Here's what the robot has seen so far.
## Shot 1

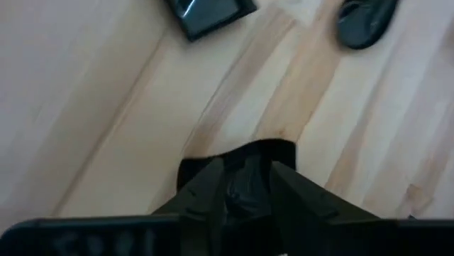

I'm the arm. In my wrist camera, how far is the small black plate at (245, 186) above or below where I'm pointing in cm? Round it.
5 centimetres down.

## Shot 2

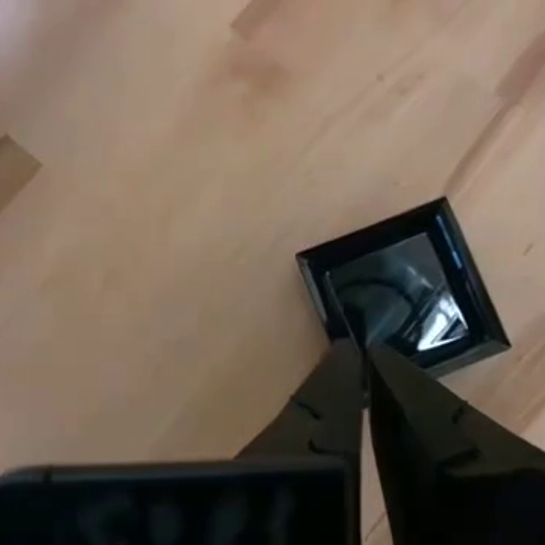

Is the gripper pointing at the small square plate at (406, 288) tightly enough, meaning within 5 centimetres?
Yep.

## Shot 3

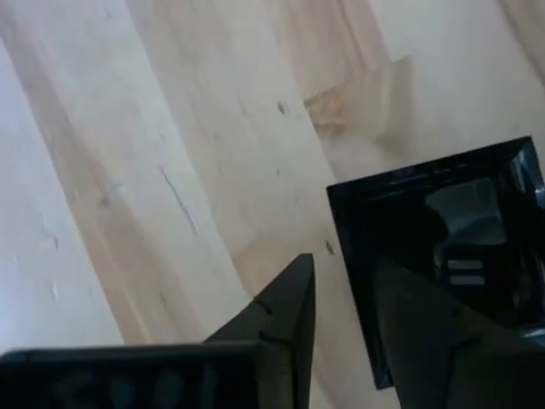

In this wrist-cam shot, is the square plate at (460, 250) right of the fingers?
Yep.

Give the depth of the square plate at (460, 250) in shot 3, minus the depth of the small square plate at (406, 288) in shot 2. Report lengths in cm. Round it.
-8 centimetres.

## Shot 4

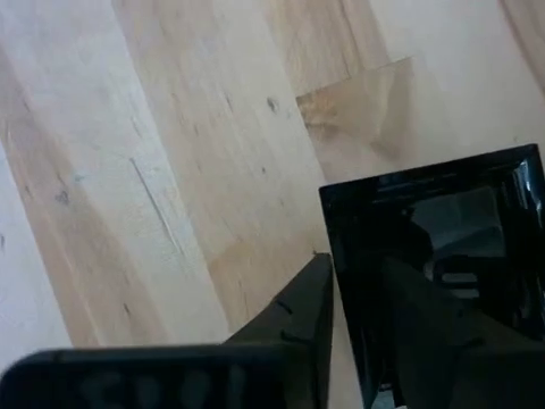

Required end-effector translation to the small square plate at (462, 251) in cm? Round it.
3 centimetres to the right, 1 centimetre up and 1 centimetre back.

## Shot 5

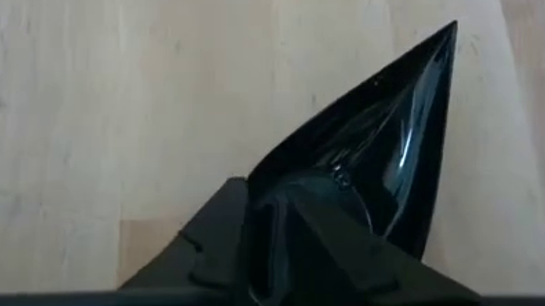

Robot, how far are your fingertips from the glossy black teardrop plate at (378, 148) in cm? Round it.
3 centimetres.

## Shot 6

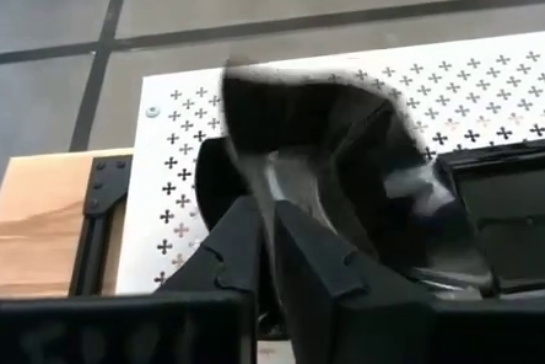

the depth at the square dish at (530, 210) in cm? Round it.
16 centimetres.

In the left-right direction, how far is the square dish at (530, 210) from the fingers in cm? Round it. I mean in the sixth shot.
11 centimetres to the right.

